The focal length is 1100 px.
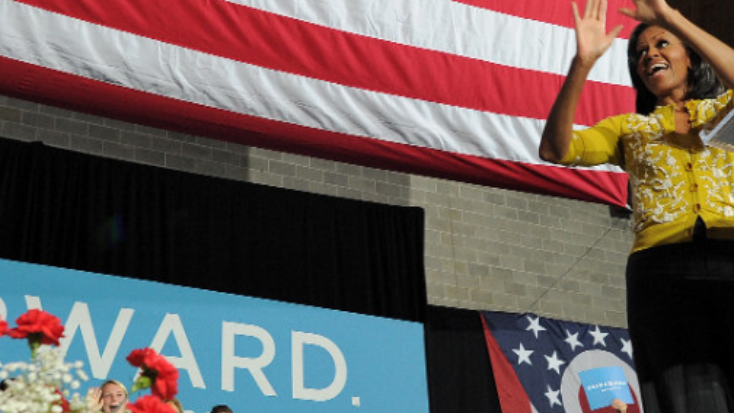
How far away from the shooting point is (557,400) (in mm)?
7609

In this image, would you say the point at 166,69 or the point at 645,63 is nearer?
the point at 645,63

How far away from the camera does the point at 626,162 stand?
6.83 feet

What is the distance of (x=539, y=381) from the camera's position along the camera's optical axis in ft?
25.2

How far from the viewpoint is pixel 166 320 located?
6.46 metres

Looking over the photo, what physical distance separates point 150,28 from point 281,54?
368 millimetres

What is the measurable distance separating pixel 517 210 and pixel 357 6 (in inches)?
232

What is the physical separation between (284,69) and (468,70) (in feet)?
1.92

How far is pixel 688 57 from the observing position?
214 cm

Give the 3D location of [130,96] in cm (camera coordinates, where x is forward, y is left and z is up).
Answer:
(287, 61, 28)

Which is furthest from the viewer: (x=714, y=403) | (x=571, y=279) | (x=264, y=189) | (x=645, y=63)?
(x=571, y=279)

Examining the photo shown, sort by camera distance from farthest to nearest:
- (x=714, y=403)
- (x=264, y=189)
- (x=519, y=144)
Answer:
(x=264, y=189) > (x=519, y=144) > (x=714, y=403)

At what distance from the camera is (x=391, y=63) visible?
3196mm

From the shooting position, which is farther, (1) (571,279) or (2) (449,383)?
(1) (571,279)

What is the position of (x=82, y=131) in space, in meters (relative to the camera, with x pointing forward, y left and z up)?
(7.41, 1.91, 0.50)

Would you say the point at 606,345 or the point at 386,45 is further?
the point at 606,345

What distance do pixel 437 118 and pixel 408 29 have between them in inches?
10.7

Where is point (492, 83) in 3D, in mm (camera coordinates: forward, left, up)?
(3341, -377, 367)

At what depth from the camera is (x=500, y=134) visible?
10.9ft

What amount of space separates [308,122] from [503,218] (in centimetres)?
587

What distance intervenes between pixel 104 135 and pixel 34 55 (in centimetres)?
483

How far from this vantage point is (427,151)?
3.23 m

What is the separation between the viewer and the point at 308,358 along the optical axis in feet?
22.2
